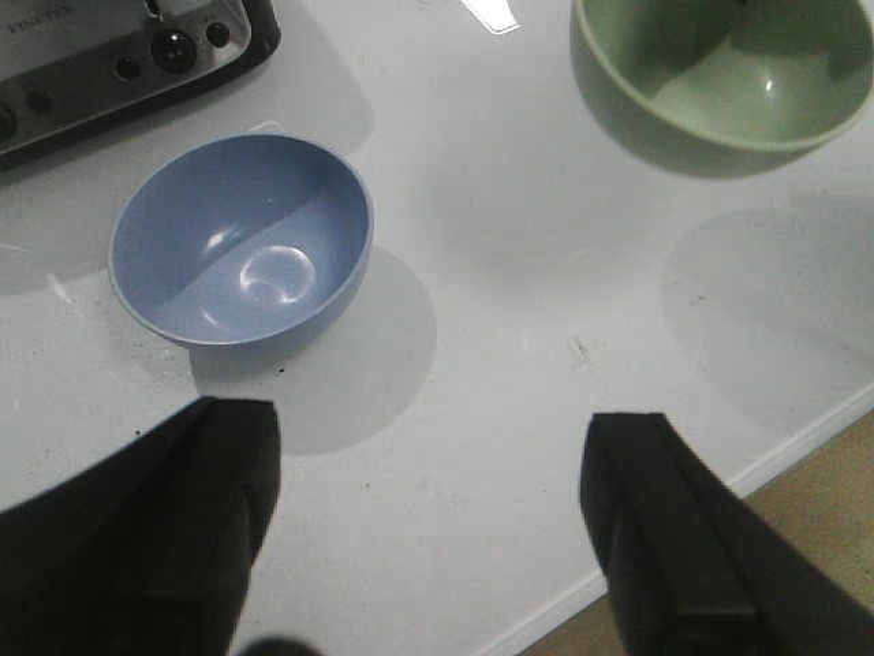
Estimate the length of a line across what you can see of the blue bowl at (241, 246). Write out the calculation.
Real size ≈ 13.4 cm
Opposite edges: (112, 239), (370, 239)
Size in pixels = 370 − 112 = 258 px
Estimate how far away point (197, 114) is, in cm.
47.8
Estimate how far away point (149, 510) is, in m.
0.084
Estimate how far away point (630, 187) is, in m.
0.419
